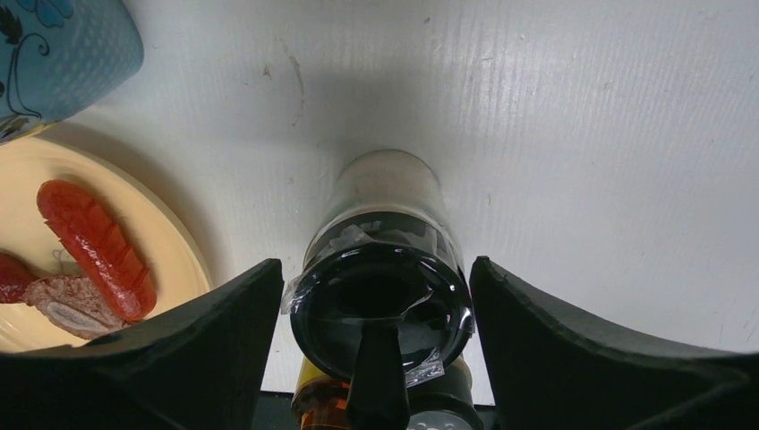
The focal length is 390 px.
Query: If the gripper swept sideways toward the red sausage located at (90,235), which of its sides, left or right, would the gripper reach last, as seen from the camera? Answer in JSON.
Result: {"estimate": "left"}
Query: If a grasp were aimed at the exact centre of this view, on which side of the gripper would the yellow plate located at (35,160) be, right or left? Answer in JSON.
Result: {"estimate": "left"}
Query: If a rail moved the gripper sideways until it reached the red sausage, would it carry the gripper left or right in the camera image? Answer in JSON.
Result: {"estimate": "left"}
